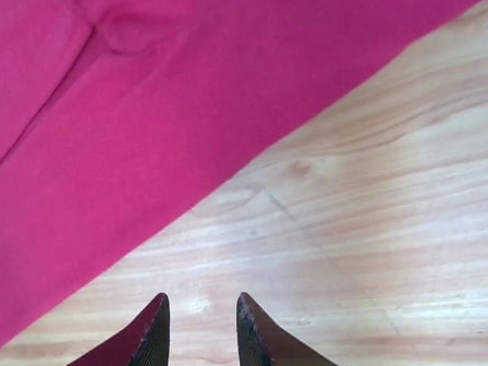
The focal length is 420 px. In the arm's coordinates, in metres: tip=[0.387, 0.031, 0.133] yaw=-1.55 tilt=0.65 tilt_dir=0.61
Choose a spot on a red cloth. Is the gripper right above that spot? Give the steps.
Red cloth: pixel (197, 76)
Spot straight below the gripper: (281, 219)
Error right in the image ≈ -0.049 m
Error up in the image ≈ 0.079 m
Image right, in the arm's axes = (cos(yaw), sin(yaw)) = (cos(-1.55), sin(-1.55)) = (0.021, -1.000)
Image up, in the arm's axes = (-sin(yaw), cos(yaw)) = (1.000, 0.021)
Move = error right × image right + error up × image up = -0.049 × (0.021, -1.000) + 0.079 × (1.000, 0.021) = (0.078, 0.051) m
Target = tip + move = (0.387, 0.031) + (0.078, 0.051) = (0.465, 0.082) m
Length of the move = √(0.078² + 0.051²) = 0.093 m
Lined up (within 0.02 m)? 0.093 ≥ 0.02, so no
